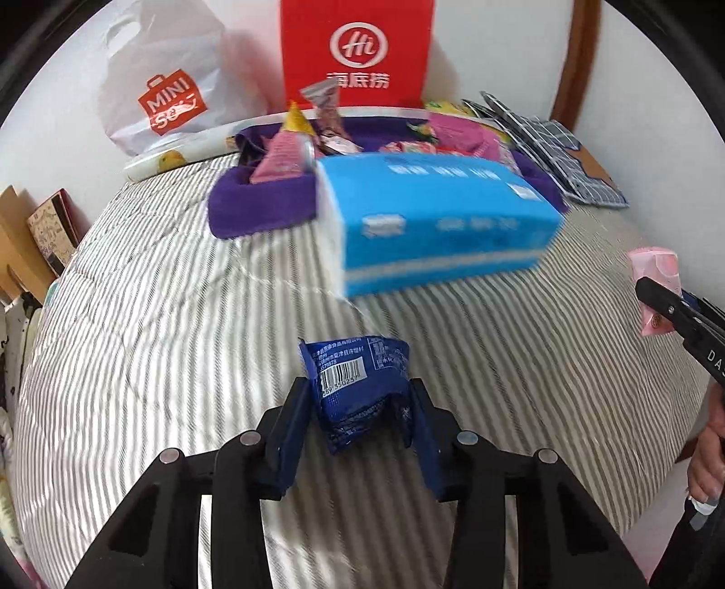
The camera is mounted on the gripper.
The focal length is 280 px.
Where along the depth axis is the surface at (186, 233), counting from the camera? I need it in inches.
8.0 in
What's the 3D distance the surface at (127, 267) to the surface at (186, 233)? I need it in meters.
0.064 m
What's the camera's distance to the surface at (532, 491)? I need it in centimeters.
5.5 cm
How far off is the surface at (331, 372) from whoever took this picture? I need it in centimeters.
10.4 cm
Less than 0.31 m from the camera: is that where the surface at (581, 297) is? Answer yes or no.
yes
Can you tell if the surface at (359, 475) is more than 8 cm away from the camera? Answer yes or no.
yes
